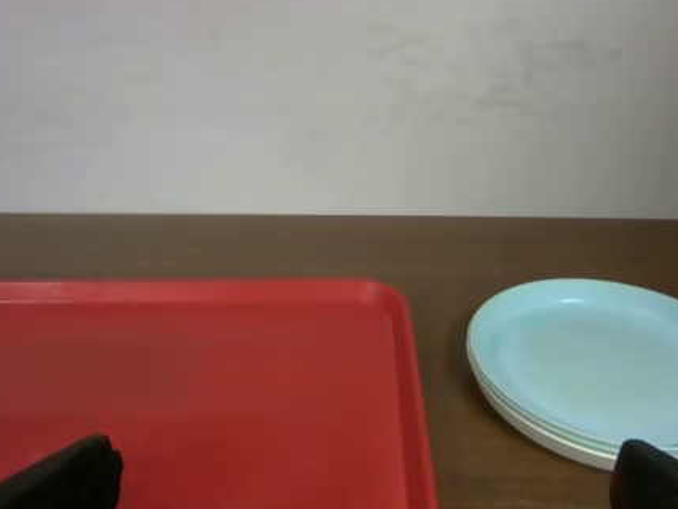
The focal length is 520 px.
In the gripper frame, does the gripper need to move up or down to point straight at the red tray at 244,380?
down
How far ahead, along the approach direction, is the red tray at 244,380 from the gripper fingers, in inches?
8.9
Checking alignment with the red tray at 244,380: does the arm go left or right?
left
